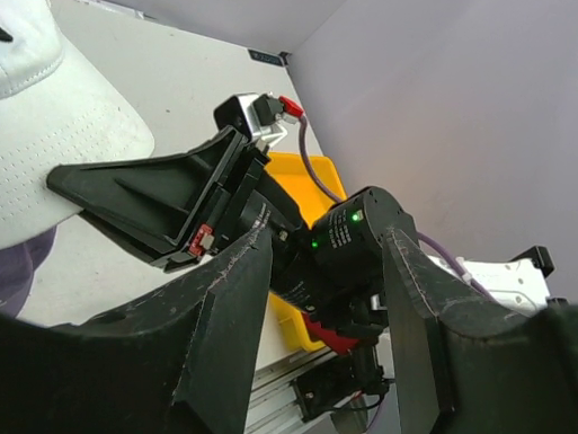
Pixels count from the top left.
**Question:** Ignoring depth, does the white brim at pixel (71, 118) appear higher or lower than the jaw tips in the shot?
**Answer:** higher

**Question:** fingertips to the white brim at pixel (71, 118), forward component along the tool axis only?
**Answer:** 11.8 centimetres

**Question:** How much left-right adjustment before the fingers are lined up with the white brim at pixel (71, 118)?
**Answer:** 16.0 centimetres to the left

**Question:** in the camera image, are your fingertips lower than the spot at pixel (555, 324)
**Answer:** no

